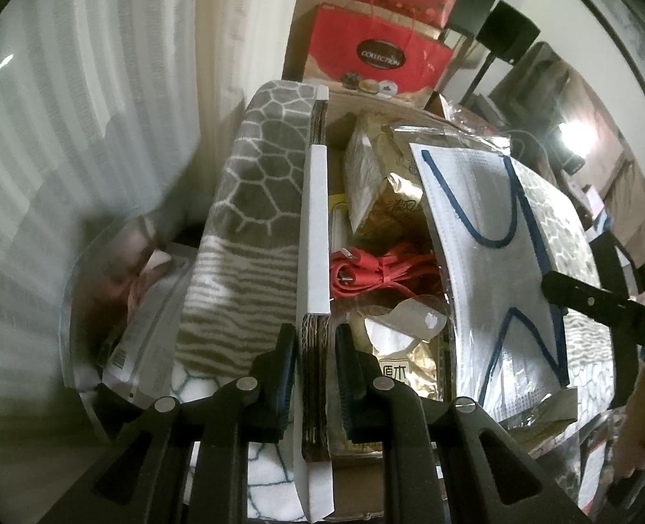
Of the two, the open cardboard box at (315, 228) and the surface at (276, 84), which one is farther back?
=> the surface at (276, 84)
Give an estimate of the distance between the surface at (459, 197) and the open cardboard box at (315, 228). Report lengths in cm. A rough figure will do.
=> ~9 centimeters
dist the surface at (216, 282) to the surface at (222, 103) in cm? A rough figure will do.
=> ~26 centimeters
Q: distance between the surface at (183, 204) and the surface at (276, 84) in cm? A rough figure will do.
=> ~27 centimeters
I want to know how far the surface at (183, 136) is from the camera. Report lengths in cm. A rough figure will do.
=> ~33 centimeters
